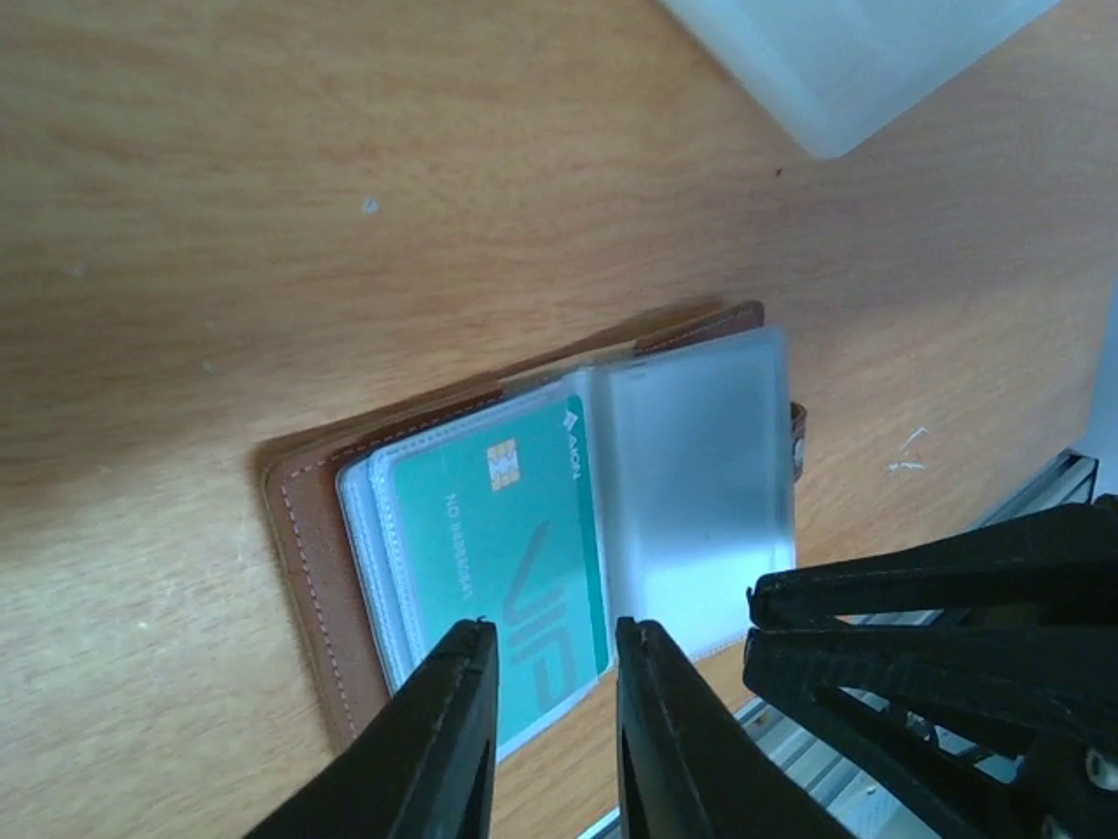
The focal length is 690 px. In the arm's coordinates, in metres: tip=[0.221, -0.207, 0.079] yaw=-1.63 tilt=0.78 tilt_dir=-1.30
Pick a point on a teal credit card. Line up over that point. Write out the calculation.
Teal credit card: at (495, 506)
Where the gripper would land: (357, 530)
Offset right in the picture ≈ 0.034 m
Offset up in the picture ≈ -0.002 m
Picture right, in the arm's axes = (cos(yaw), sin(yaw)) = (cos(-1.63), sin(-1.63)) = (-0.059, -0.998)
Picture up, in the arm's axes = (-sin(yaw), cos(yaw)) = (0.998, -0.059)
Move = offset right * picture right + offset up * picture up = 0.034 * (-0.059, -0.998) + (-0.002) * (0.998, -0.059) = (-0.004, -0.034) m
Goal = tip + move = (0.221, -0.207) + (-0.004, -0.034) = (0.217, -0.241) m
Length of the move = sqrt((-0.004)^2 + (-0.034)^2) = 0.034 m
Lined up before the move (within 0.02 m)? 0.034 >= 0.02, so no
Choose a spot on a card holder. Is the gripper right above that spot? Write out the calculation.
Card holder: at (304, 464)
Where the gripper would land: (357, 530)
Offset right in the picture ≈ -0.007 m
Offset up in the picture ≈ 0.015 m
Picture right, in the arm's axes = (cos(yaw), sin(yaw)) = (cos(-1.63), sin(-1.63)) = (-0.059, -0.998)
Picture up, in the arm's axes = (-sin(yaw), cos(yaw)) = (0.998, -0.059)
Move = offset right * picture right + offset up * picture up = -0.007 * (-0.059, -0.998) + 0.015 * (0.998, -0.059) = (0.015, 0.006) m
Goal = tip + move = (0.221, -0.207) + (0.015, 0.006) = (0.236, -0.201) m
Length of the move = sqrt(0.015^2 + 0.006^2) = 0.016 m
Lined up (within 0.02 m)? 0.016 < 0.02, so yes
